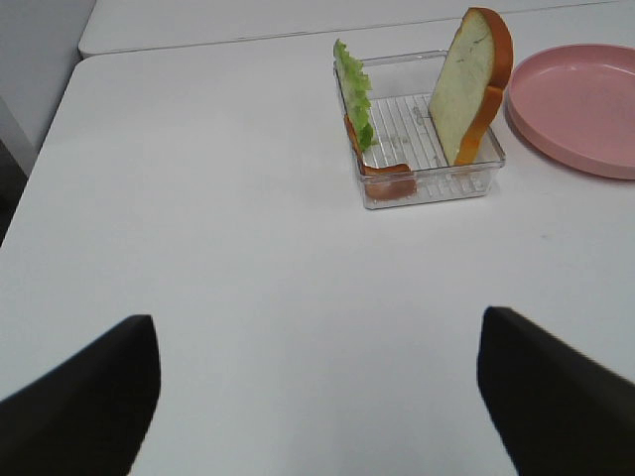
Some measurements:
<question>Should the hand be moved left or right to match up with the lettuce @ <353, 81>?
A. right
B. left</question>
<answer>A. right</answer>
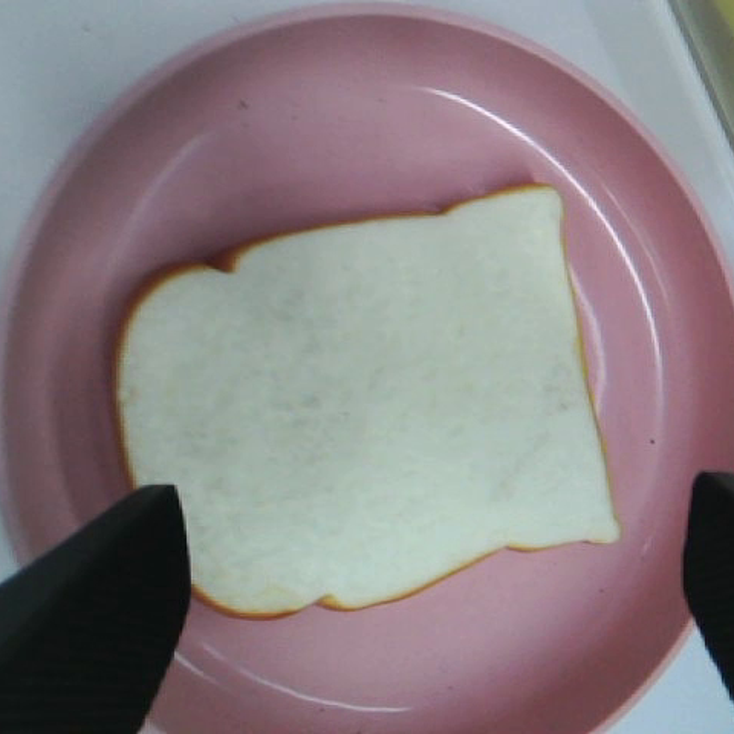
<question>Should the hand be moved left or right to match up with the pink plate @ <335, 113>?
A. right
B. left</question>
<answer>B. left</answer>
